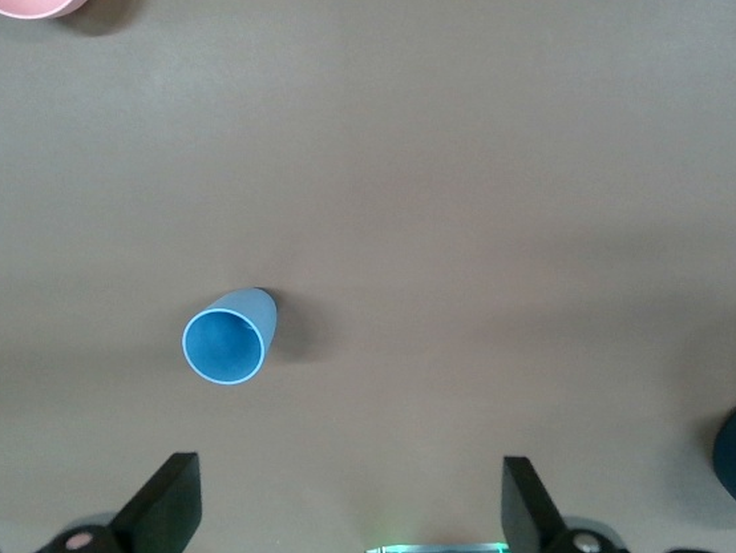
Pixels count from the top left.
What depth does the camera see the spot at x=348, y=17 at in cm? 49.5 cm
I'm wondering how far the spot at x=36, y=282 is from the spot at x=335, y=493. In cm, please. 43.6 cm
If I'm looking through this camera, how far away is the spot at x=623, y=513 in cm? 63.3 cm
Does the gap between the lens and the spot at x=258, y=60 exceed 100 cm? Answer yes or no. no
